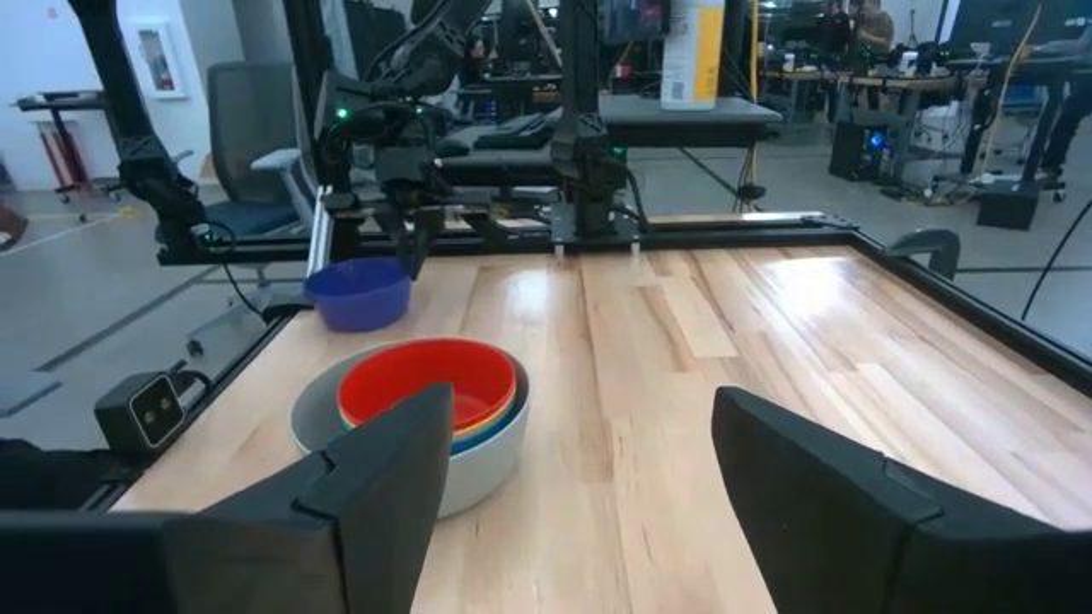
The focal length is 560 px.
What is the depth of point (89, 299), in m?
2.91
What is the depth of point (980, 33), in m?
3.65
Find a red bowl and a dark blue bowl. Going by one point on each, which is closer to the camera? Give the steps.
Red bowl: at (464, 364), depth: about 41.4 cm
Dark blue bowl: at (369, 295), depth: about 58.1 cm
Compare the depths: 41.4 < 58.1
Answer: red bowl
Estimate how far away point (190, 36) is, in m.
4.42
